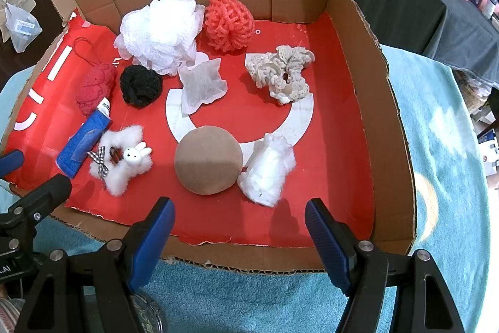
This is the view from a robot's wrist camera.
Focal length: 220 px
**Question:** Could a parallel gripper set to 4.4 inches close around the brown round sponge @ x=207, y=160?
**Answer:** Yes.

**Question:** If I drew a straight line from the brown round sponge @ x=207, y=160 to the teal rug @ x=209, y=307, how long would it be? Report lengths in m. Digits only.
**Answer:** 0.112

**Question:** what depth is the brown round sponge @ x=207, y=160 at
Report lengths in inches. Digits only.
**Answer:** 6.3

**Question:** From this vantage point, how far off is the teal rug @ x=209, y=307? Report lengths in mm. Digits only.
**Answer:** 125

